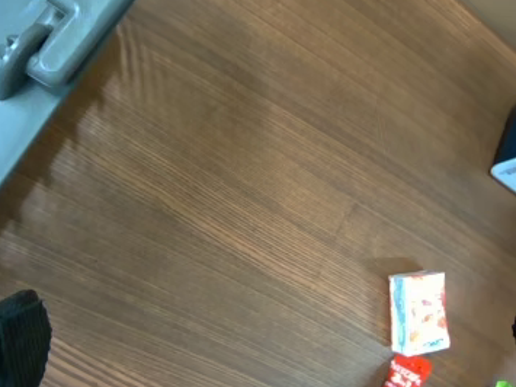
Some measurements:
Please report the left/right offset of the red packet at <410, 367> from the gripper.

Probably 12.0 centimetres right.

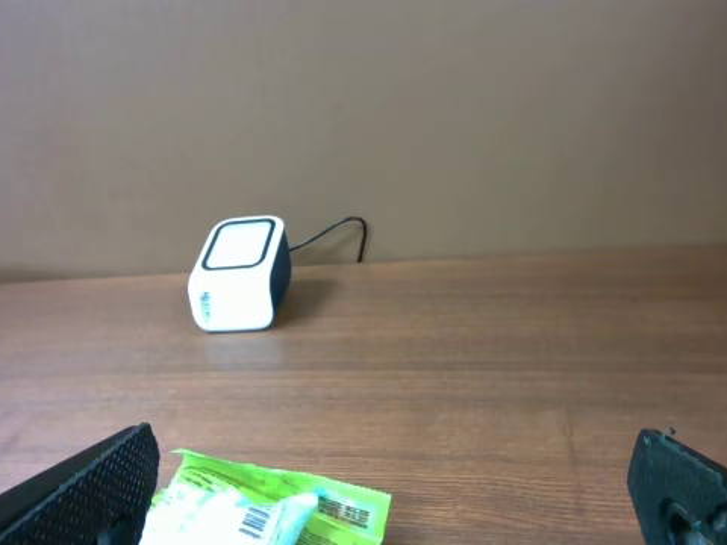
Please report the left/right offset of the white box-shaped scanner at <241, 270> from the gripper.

Probably 15.9 centimetres left.

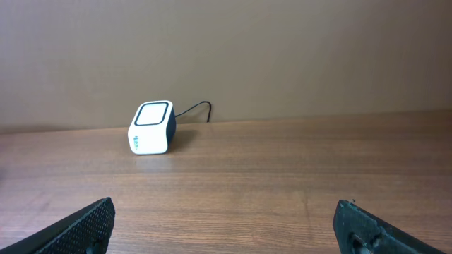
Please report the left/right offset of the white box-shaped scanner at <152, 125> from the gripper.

Probably 15.9 centimetres left.

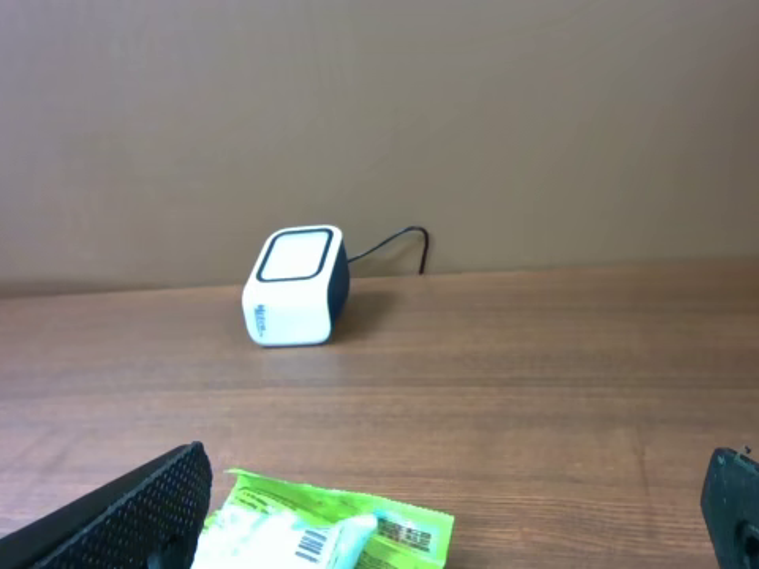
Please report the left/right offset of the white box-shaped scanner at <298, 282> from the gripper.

Probably 15.9 centimetres left.

